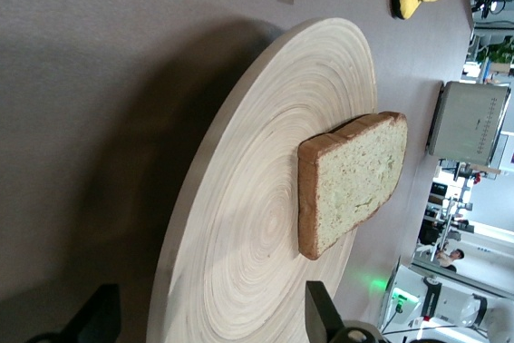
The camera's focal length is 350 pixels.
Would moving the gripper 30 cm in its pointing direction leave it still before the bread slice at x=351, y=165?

Nope

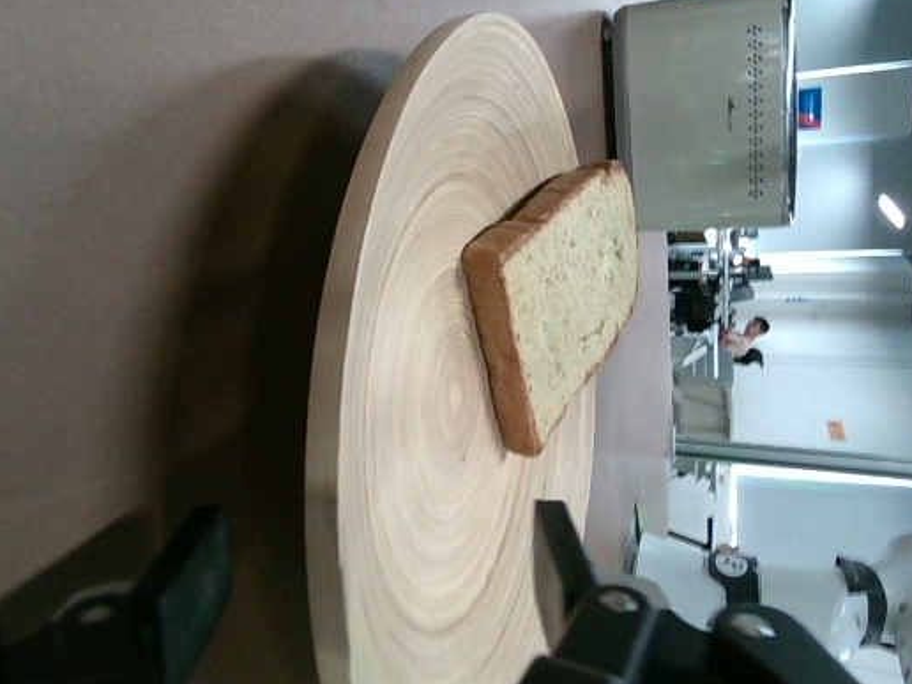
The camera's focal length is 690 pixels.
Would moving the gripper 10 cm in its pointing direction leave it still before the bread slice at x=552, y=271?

Yep

